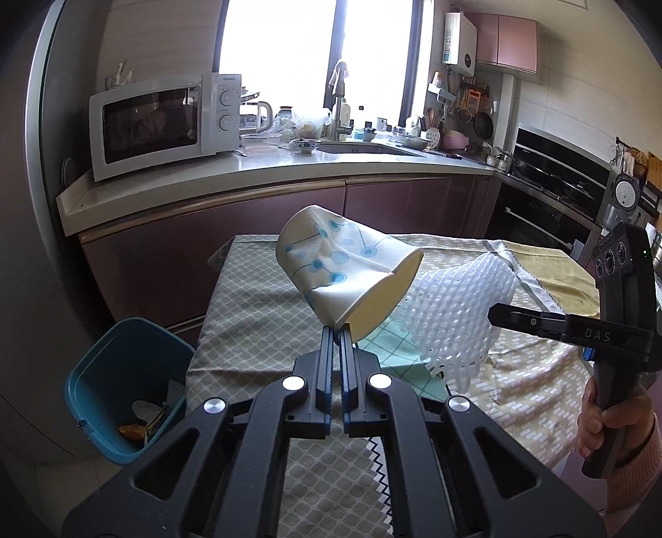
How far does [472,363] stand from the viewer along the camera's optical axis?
17.1 centimetres

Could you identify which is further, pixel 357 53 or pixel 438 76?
pixel 438 76

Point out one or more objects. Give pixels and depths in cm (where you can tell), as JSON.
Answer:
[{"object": "crushed white paper cup", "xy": [347, 269], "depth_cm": 13.5}, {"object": "patterned cloth", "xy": [264, 331], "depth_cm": 25.6}, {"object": "foam net", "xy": [459, 314]}, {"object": "blue trash bin", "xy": [124, 385]}, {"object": "microwave", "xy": [161, 123], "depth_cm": 45.7}]

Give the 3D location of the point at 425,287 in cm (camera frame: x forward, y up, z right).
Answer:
(20.6, -1.7, 7.7)

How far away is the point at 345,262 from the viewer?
0.452 feet

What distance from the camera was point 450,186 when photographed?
1115mm

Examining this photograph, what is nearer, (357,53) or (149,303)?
(149,303)

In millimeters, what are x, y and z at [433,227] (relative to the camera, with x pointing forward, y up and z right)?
(1182, 196, 490)

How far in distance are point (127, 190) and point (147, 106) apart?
0.810 ft

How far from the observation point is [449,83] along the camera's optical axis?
1467 millimetres

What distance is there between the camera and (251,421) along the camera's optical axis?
0.059 meters

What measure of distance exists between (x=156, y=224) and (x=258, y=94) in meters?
0.707

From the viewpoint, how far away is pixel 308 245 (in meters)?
0.147

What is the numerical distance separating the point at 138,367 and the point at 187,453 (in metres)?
0.390

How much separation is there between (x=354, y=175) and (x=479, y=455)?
744 millimetres

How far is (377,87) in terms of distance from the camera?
135.6 centimetres

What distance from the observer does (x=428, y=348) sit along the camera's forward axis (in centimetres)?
18.7

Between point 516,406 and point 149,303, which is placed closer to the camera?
point 516,406
